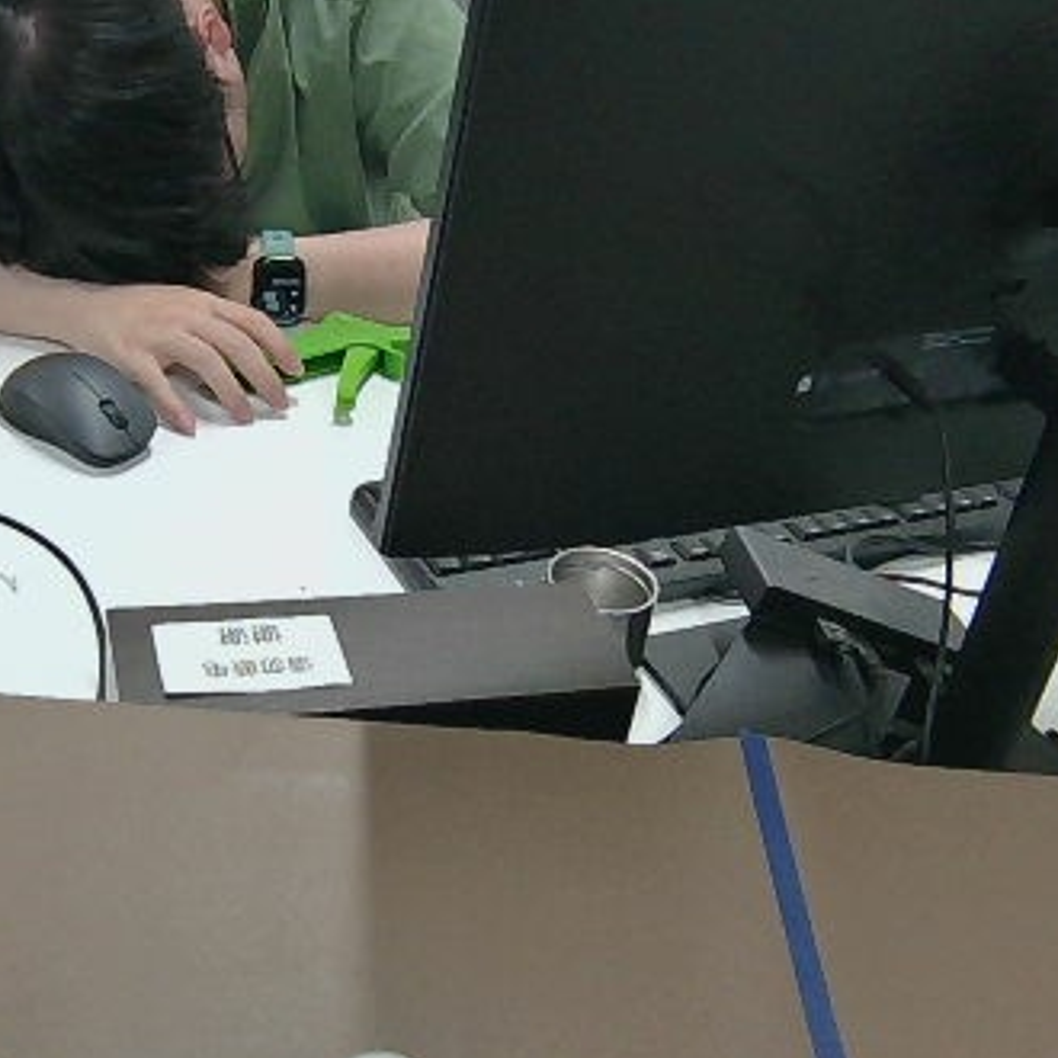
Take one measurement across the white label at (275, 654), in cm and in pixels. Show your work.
Actual size: about 7.9 cm
Endpoints: (160, 660), (342, 651)
Size in pixels = sqrt((342 - 160)^2 + (660 - 651)^2) = 182 px
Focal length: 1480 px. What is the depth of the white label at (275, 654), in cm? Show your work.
Depth = focal length * actual size / size in pixels = 1480 * 7.9 / 182 = 64.2 cm
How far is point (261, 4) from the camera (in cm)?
108.3
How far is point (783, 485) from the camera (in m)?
0.648
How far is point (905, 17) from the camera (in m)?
0.521
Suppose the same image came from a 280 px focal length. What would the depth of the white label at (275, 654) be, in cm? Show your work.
Depth = focal length * actual size / size in pixels = 280 * 7.9 / 182 = 12.2 cm
